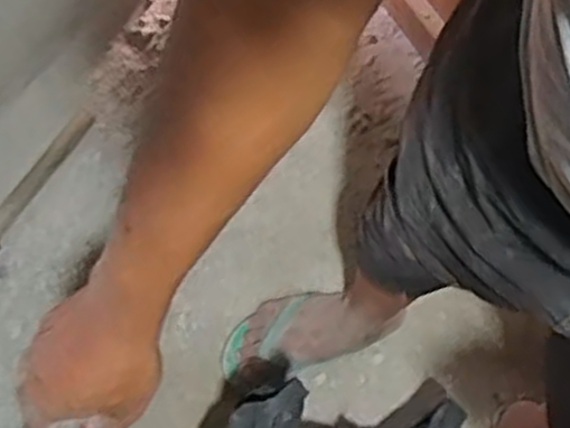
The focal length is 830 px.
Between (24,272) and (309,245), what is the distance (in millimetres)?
438

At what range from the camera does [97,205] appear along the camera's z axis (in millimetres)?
1323

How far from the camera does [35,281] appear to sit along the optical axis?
1.27 meters

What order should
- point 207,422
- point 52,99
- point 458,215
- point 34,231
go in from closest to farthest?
point 458,215
point 207,422
point 34,231
point 52,99

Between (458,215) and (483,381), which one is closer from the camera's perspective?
(458,215)

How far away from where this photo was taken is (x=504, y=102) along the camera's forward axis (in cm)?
54.0

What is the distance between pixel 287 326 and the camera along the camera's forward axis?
3.940 ft

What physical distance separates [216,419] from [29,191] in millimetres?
473

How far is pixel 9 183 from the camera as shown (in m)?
1.36

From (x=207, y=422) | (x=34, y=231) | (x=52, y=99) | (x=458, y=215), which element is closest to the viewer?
(x=458, y=215)

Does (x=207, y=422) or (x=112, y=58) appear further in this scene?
(x=112, y=58)

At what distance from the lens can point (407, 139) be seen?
0.71 meters

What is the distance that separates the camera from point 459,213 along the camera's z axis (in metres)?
0.64

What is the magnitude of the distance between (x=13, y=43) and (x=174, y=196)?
1.02 metres

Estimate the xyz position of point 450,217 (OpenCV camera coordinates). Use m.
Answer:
(0.130, 0.003, 0.655)

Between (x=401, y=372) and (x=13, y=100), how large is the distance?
0.78 meters

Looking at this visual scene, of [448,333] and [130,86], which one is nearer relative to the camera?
[448,333]

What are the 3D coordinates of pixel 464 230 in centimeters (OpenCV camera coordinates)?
(13.9, 1.3, 64.7)

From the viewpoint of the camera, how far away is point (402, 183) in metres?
0.72

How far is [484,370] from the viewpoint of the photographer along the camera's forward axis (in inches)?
47.83

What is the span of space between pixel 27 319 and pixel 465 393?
25.87 inches

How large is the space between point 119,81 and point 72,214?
0.25 meters

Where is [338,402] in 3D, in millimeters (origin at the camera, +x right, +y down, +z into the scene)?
(77, 272, 1203)
